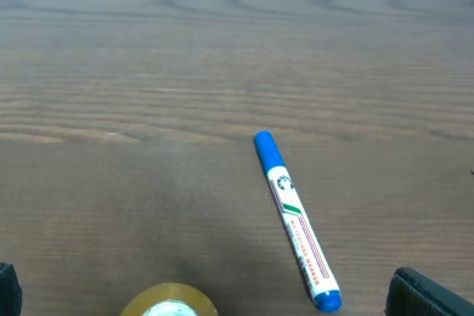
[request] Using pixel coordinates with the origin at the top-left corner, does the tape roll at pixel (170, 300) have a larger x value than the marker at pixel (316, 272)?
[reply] No.
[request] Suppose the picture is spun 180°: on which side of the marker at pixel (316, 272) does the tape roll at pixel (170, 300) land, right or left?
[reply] Right.
